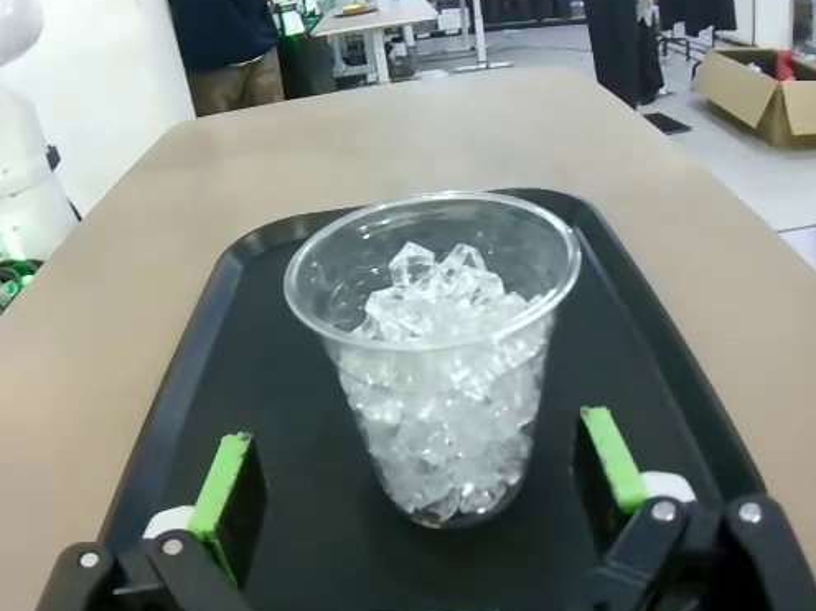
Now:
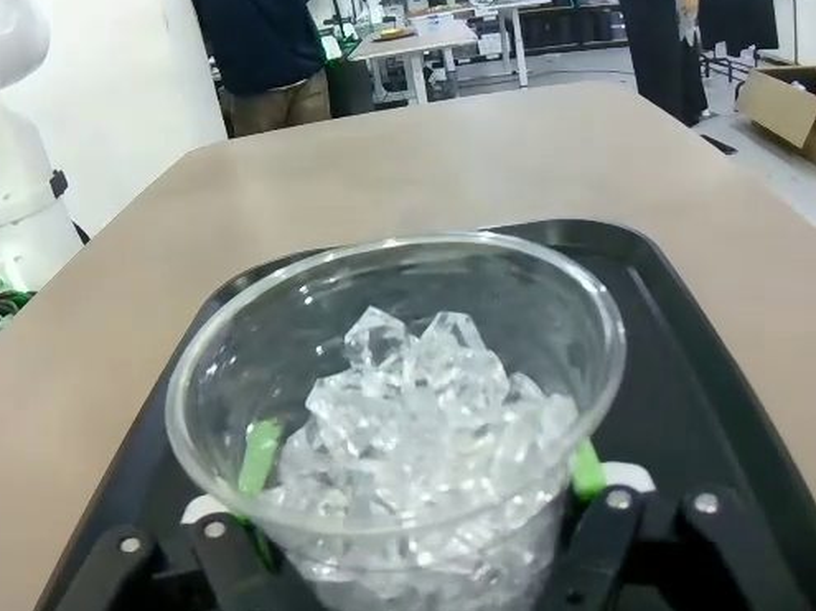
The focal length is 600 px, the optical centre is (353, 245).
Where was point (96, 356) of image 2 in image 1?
[125, 308]
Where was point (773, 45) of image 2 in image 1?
[732, 26]
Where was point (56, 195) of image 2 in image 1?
[51, 168]
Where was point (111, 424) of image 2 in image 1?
[152, 361]
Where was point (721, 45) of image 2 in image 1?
[679, 25]
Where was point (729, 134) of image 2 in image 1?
[684, 112]
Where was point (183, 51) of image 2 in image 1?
[154, 29]
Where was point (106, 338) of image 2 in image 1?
[130, 293]
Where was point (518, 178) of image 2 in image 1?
[483, 154]
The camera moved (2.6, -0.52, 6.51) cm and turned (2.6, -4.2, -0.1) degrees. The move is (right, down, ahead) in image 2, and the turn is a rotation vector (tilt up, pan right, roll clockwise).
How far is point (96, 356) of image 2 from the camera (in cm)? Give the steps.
In image 1: (125, 308)
Lens distortion: too large to triangulate
Depth ≈ 33.5 cm
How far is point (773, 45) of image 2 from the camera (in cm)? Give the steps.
In image 1: (732, 26)
Lens distortion: too large to triangulate
Depth ≈ 345.0 cm
